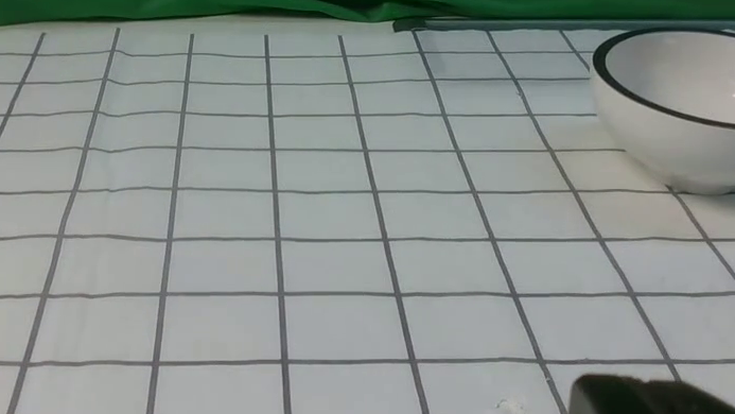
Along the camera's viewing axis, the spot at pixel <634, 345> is 38 centimeters out.
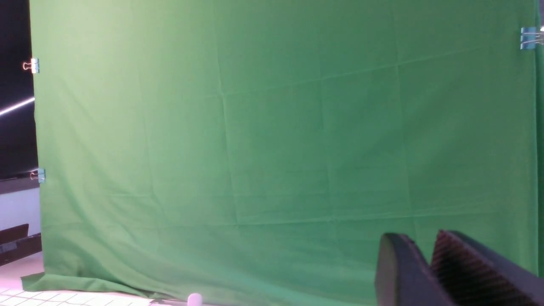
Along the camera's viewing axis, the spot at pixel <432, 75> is 63 centimeters out.
